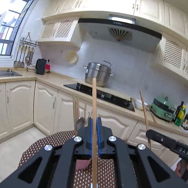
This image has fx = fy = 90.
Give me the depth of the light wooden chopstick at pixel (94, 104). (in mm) 139 millimeters
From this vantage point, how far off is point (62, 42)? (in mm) 1188 millimeters
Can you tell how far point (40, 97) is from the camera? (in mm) 1022 millimeters
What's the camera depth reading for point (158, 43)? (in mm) 695 millimeters
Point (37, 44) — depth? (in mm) 1287 millimeters
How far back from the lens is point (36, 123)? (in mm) 1144 millimeters
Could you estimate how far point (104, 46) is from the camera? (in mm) 1243 millimeters
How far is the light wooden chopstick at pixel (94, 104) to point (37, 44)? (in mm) 1765 millimeters
